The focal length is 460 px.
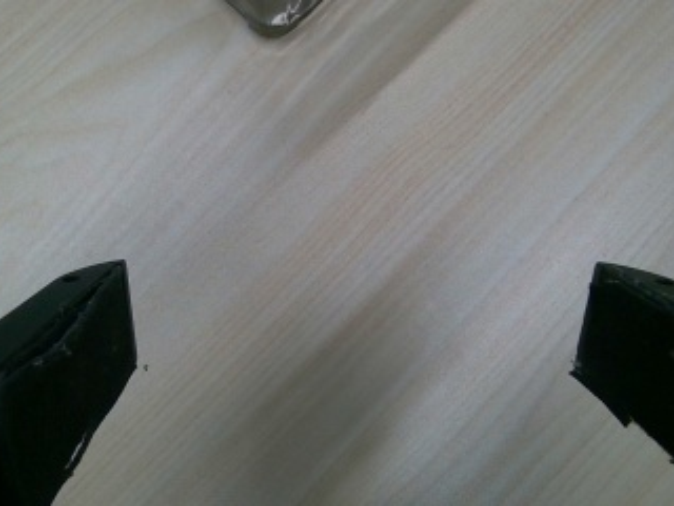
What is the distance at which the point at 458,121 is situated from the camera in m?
0.161

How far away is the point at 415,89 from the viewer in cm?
16.1

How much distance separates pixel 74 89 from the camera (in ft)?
0.497

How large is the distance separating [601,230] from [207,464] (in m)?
0.150

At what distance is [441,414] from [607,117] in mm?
119

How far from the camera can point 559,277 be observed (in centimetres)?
15.5

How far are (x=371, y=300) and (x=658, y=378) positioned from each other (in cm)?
8.9

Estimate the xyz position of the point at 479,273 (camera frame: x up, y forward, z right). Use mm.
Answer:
(-7, 153, 47)

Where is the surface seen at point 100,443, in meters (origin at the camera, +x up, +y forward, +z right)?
(-0.059, 0.136, -0.073)

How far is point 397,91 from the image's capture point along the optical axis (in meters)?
0.160

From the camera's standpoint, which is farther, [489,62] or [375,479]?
[489,62]

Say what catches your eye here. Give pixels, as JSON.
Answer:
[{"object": "tray", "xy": [274, 11]}]

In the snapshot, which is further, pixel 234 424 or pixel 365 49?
pixel 365 49

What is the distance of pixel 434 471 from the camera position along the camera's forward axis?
0.143 meters

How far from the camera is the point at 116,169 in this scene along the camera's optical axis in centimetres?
14.9

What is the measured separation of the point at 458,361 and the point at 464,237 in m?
0.041

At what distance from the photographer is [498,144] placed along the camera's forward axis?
16.1 centimetres
